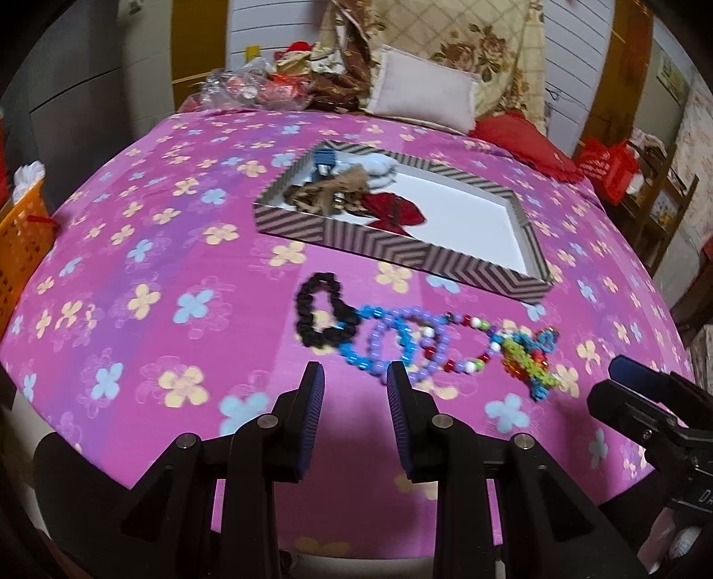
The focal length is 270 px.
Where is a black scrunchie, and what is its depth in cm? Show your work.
Pixel: (333, 336)
Opposite edges: (296, 329), (342, 301)
Size in the image = √((342 - 296)² + (329 - 301)²) = 54 px
Real size ≈ 4.3 cm
Depth = focal length × real size / size in the image = 270 × 4.3 / 54 = 21.5 cm
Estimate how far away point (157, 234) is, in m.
0.270
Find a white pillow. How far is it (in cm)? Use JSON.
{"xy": [419, 91], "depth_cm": 76.7}
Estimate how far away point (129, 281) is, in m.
0.221
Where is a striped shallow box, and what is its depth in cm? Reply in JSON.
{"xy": [384, 246], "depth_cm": 25.8}
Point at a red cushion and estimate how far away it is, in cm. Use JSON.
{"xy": [511, 131], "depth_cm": 68.7}
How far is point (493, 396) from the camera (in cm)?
19.6
